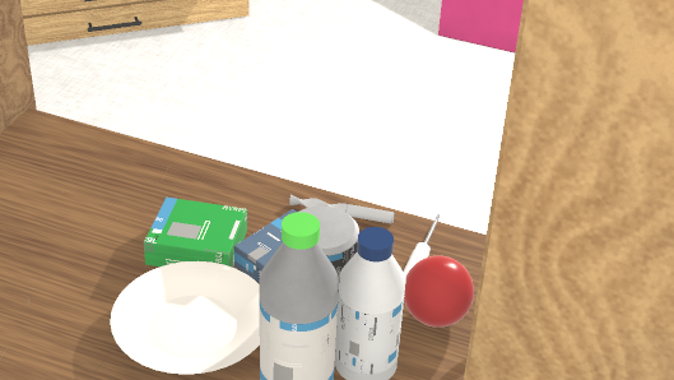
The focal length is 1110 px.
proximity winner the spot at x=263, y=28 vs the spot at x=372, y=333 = spot at x=372, y=333
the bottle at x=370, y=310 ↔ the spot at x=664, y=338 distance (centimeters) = 56.0
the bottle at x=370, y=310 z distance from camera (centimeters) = 93.2
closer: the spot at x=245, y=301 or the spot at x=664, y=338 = spot at x=664, y=338
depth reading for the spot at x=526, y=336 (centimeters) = 41.1
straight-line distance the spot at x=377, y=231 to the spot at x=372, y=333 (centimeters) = 9.1
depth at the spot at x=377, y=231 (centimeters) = 92.7
